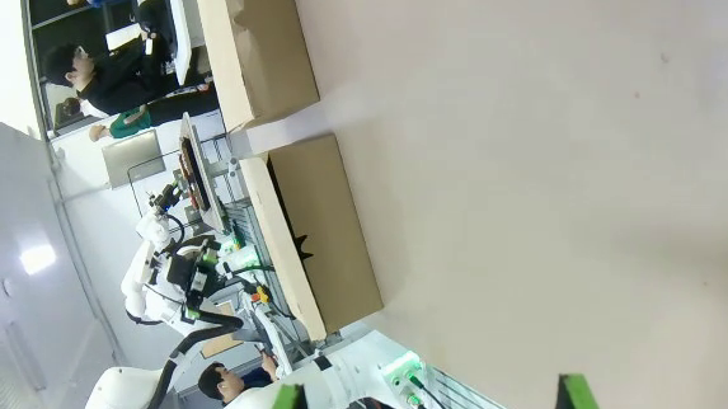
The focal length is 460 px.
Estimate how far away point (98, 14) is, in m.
4.000
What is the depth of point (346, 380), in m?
0.858
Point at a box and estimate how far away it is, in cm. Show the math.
Pixel: (297, 186)
Endpoints: (285, 147), (345, 325)
Apparent size = sqrt((345 - 285)^2 + (325 - 147)^2) = 188 px
Real size: about 24.0 cm
Depth = focal length * real size / apparent size = 460 * 24.0 / 188 = 58.7 cm
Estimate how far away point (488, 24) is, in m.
0.265
